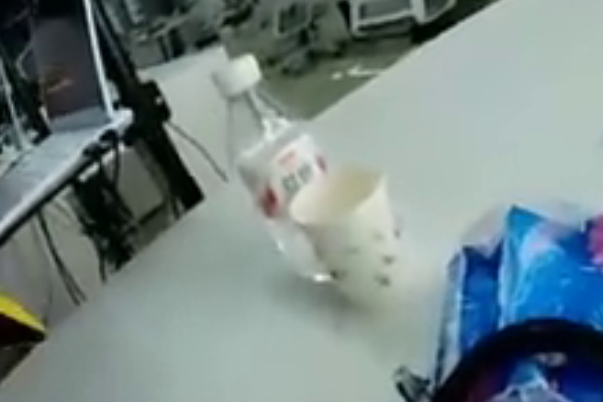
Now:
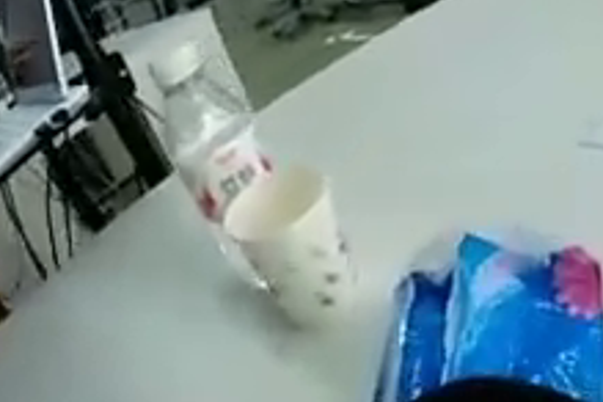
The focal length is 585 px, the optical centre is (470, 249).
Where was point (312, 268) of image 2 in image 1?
[372, 250]
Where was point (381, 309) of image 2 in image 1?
[434, 285]
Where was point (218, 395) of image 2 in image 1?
[283, 374]
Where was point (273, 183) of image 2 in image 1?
[332, 178]
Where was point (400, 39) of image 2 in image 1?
[428, 59]
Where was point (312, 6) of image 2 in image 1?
[319, 43]
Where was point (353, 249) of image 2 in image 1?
[406, 236]
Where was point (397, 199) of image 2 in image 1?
[436, 199]
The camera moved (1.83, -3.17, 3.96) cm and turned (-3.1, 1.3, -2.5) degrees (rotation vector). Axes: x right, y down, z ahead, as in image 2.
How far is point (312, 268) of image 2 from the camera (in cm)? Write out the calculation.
Match in image 1: (372, 250)
Lens distortion: small
With the camera's turn undone = (372, 250) rotated by (3.1, -1.3, 2.5) degrees = (359, 214)
Shift in y = 214 - 268 = -54 px
Pixels from centre = 214 - 249 = -35 px
Depth = (focal length × move down - pixels from centre × move ahead) / shift = (585 × (-3.17) - (-35) × 3.96) / (-54) = (-1854.45 - (-138.6)) / (-54) = -1715.85 / (-54) = 31.8 cm
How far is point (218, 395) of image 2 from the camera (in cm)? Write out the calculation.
Match in image 1: (283, 374)
Lens distortion: too large to triangulate
Depth by eye ≈ 31.8 cm
